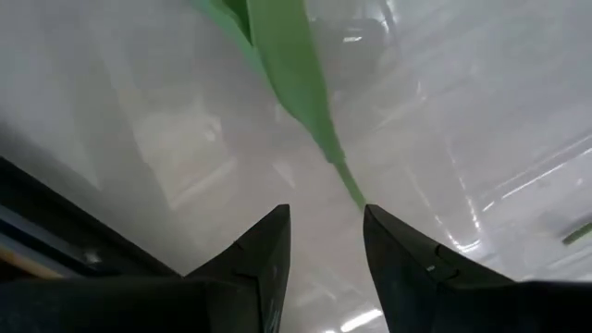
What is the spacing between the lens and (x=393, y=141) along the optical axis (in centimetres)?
13.6

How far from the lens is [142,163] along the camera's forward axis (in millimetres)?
122

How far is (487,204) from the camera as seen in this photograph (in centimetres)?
17.0

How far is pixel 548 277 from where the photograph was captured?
8.90 inches

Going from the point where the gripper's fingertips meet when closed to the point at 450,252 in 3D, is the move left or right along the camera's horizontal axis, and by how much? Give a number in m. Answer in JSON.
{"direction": "right", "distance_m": 0.025}

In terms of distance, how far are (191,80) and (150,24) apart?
0.021 meters

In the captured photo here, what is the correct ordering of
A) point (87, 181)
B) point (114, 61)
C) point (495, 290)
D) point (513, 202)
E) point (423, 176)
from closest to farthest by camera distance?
point (495, 290)
point (114, 61)
point (87, 181)
point (423, 176)
point (513, 202)

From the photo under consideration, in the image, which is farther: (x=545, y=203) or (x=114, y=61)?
(x=545, y=203)

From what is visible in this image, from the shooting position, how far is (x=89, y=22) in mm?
93

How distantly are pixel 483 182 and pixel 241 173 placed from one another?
12.8 centimetres

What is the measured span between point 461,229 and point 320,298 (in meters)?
0.097

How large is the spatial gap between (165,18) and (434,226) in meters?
0.166

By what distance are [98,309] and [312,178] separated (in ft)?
0.359

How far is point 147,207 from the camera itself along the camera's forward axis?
0.134 metres

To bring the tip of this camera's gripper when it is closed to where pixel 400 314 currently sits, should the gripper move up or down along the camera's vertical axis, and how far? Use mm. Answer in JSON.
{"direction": "down", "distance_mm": 19}

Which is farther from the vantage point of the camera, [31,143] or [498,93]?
[498,93]

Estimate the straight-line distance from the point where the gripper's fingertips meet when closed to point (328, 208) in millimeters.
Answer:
43

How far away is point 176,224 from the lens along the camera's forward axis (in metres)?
0.141

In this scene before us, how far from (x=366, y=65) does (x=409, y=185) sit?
0.068m

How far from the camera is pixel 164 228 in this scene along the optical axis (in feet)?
0.466

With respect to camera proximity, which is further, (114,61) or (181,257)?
(181,257)

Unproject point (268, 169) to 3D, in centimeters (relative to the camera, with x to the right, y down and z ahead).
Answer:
(-1.4, 0.0, 13.3)

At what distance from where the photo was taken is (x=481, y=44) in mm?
118

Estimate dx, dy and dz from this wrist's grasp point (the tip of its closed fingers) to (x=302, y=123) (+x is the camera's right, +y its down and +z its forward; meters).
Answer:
(-0.010, -0.036, 0.010)

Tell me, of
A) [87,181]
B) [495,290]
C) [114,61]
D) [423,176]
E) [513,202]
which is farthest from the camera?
[513,202]

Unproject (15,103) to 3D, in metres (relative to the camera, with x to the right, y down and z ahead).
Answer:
(-0.098, -0.023, 0.102)

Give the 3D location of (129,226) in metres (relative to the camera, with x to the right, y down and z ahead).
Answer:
(-0.079, 0.027, 0.137)
